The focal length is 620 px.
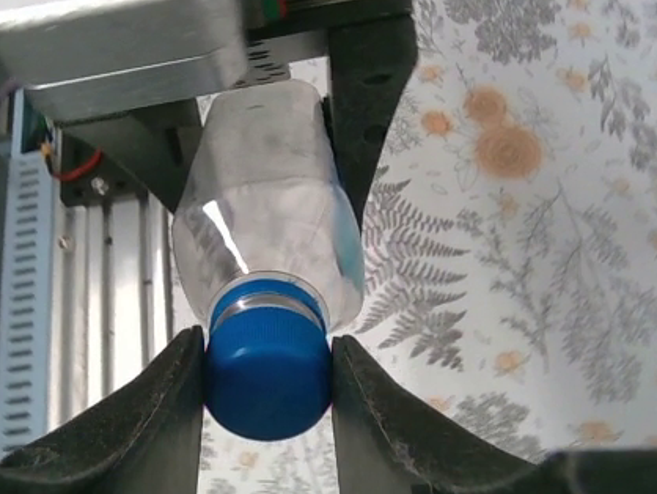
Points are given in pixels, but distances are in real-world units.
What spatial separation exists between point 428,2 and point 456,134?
12.9 centimetres

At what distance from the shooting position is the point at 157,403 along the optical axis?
3.70 inches

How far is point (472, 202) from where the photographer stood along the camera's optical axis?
44.6 cm

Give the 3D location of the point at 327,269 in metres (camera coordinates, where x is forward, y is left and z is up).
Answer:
(0.171, 0.000, -0.006)

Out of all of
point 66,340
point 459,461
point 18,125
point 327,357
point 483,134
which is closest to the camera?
point 459,461

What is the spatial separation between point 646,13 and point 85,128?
0.475m

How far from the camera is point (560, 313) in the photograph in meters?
0.410

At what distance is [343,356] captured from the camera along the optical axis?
0.126 m

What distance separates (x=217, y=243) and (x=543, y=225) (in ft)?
1.043

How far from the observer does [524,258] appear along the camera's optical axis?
1.399ft

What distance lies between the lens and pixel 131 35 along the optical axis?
0.100m

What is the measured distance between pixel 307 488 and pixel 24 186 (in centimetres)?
32.7

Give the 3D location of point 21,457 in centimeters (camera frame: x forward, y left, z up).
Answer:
(7.0, 3.7, -2.5)

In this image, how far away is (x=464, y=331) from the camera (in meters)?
0.410

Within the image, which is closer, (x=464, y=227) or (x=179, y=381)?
(x=179, y=381)

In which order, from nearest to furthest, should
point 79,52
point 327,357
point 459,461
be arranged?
point 459,461
point 79,52
point 327,357

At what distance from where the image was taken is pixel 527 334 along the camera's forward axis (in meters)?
0.406

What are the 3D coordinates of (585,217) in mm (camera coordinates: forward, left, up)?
(434, -173, 19)

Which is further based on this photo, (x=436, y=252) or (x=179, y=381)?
(x=436, y=252)

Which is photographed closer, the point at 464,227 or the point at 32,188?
the point at 464,227

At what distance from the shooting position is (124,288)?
1.459 feet

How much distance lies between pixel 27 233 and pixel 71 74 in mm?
412

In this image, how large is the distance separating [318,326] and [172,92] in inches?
2.50
